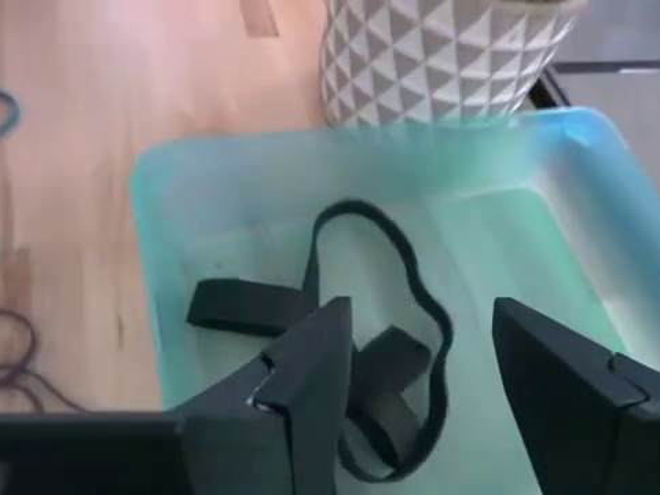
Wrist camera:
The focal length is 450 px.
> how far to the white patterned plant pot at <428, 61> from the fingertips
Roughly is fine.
about 15cm
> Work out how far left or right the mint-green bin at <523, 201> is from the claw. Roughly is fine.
right 8cm
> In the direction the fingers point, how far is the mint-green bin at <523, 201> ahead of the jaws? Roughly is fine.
about 20cm
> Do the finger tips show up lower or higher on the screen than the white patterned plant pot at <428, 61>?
lower
